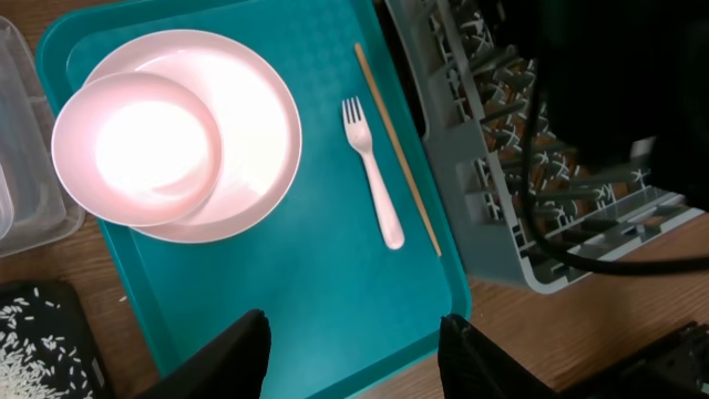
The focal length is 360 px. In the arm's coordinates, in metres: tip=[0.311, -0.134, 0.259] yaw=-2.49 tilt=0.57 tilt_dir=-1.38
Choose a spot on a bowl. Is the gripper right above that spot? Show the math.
Bowl: at (136, 137)
Spot straight below the gripper: (278, 246)
Error right in the image: about -0.124 m
Error up in the image: about 0.095 m
Image right, in the arm's axes = (cos(yaw), sin(yaw)) = (cos(-2.49), sin(-2.49)) = (-0.795, -0.606)
Image up, in the arm's axes = (-sin(yaw), cos(yaw)) = (0.606, -0.795)
Move = error right * image right + error up * image up = -0.124 * (-0.795, -0.606) + 0.095 * (0.606, -0.795) = (0.156, 0.000) m
New position = tip + move = (0.311, -0.134) + (0.156, 0.000) = (0.467, -0.134) m
Distance to move = sqrt(0.156^2 + 0.000^2) = 0.156 m
Lined up (within 0.02 m)? 0.156 >= 0.02, so no
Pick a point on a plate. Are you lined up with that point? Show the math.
Plate: at (195, 57)
Spot straight below the gripper: (278, 246)
Error right in the image: about -0.079 m
Error up in the image: about 0.171 m
Image right, in the arm's axes = (cos(yaw), sin(yaw)) = (cos(-2.49), sin(-2.49)) = (-0.795, -0.606)
Image up, in the arm's axes = (-sin(yaw), cos(yaw)) = (0.606, -0.795)
Move = error right * image right + error up * image up = -0.079 * (-0.795, -0.606) + 0.171 * (0.606, -0.795) = (0.166, -0.088) m
New position = tip + move = (0.311, -0.134) + (0.166, -0.088) = (0.477, -0.222) m
Distance to move = sqrt(0.166^2 + (-0.088)^2) = 0.188 m
Lined up (within 0.02 m)? 0.188 >= 0.02, so no
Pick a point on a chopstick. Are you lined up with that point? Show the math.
Chopstick: at (358, 45)
Spot straight below the gripper: (278, 246)
Error right in the image: about 0.074 m
Error up in the image: about 0.205 m
Image right, in the arm's axes = (cos(yaw), sin(yaw)) = (cos(-2.49), sin(-2.49)) = (-0.795, -0.606)
Image up, in the arm's axes = (-sin(yaw), cos(yaw)) = (0.606, -0.795)
Move = error right * image right + error up * image up = 0.074 * (-0.795, -0.606) + 0.205 * (0.606, -0.795) = (0.065, -0.208) m
New position = tip + move = (0.311, -0.134) + (0.065, -0.208) = (0.376, -0.342) m
Distance to move = sqrt(0.065^2 + (-0.208)^2) = 0.218 m
Lined up (within 0.02 m)? 0.218 >= 0.02, so no
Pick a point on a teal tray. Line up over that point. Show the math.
Teal tray: at (356, 298)
Spot straight below the gripper: (278, 246)
Error right in the image: about 0.079 m
Error up in the image: about -0.054 m
Image right, in the arm's axes = (cos(yaw), sin(yaw)) = (cos(-2.49), sin(-2.49)) = (-0.795, -0.606)
Image up, in the arm's axes = (-sin(yaw), cos(yaw)) = (0.606, -0.795)
Move = error right * image right + error up * image up = 0.079 * (-0.795, -0.606) + (-0.054) * (0.606, -0.795) = (-0.096, -0.005) m
New position = tip + move = (0.311, -0.134) + (-0.096, -0.005) = (0.215, -0.139) m
Distance to move = sqrt((-0.096)^2 + (-0.005)^2) = 0.096 m
Lined up before moving (within 0.02 m)? 0.096 >= 0.02, so no
